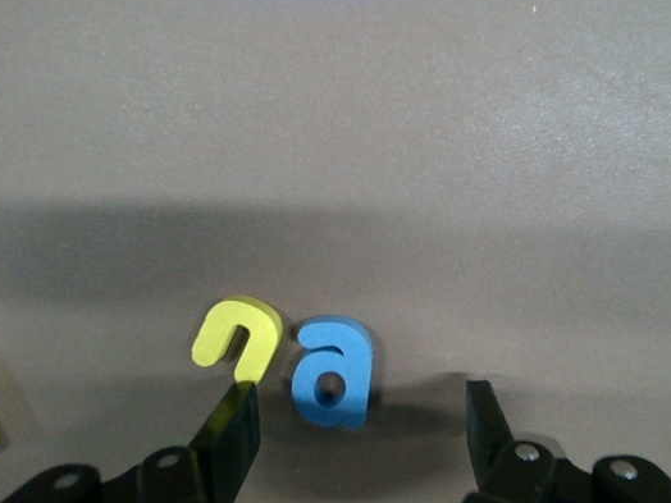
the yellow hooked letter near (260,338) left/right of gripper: Left.
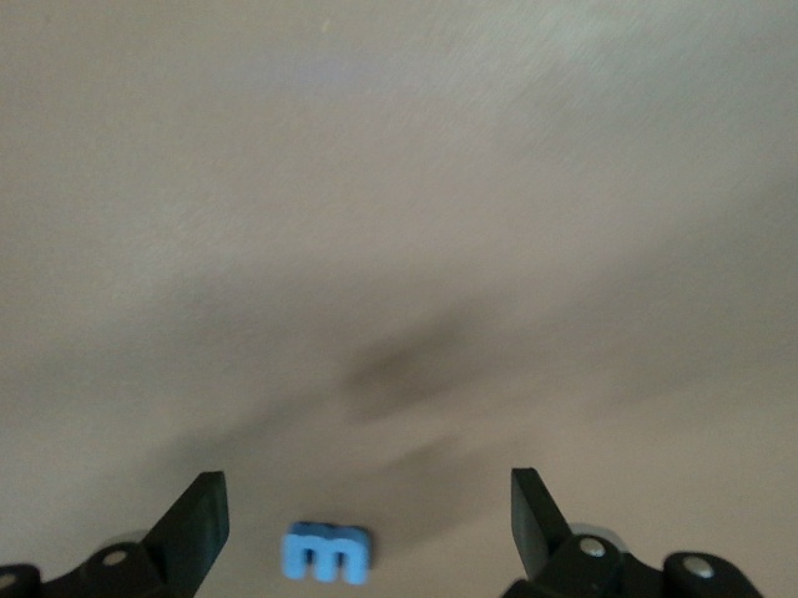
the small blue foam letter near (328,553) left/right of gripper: Left.
